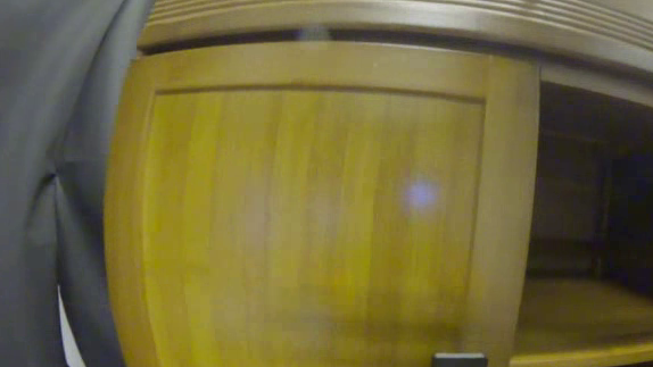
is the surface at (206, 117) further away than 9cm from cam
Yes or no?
yes
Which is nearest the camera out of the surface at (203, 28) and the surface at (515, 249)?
The surface at (515, 249) is closest.
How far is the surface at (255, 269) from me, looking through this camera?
The camera is 21.5cm from the surface at (255, 269).
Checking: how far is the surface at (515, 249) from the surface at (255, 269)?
~16.2cm
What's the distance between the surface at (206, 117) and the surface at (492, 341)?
The distance is about 24.7cm.
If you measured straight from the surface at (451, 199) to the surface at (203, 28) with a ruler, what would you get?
Somewhere around 21.7cm.
